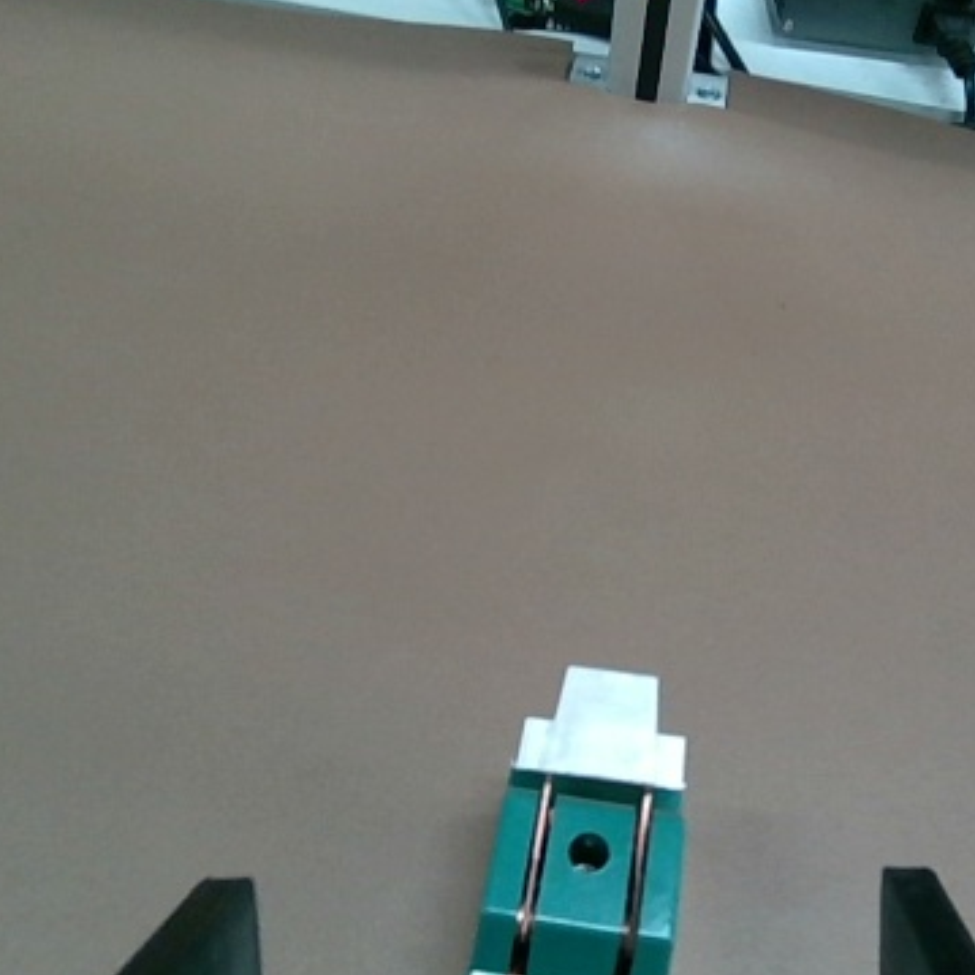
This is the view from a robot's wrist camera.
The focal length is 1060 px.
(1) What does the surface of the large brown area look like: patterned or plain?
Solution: It is plain, with no printed pattern.
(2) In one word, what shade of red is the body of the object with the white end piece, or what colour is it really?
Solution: Green
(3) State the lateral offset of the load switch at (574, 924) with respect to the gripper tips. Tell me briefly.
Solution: That's 0.3 cm left.
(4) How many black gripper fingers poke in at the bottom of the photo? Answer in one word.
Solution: Two
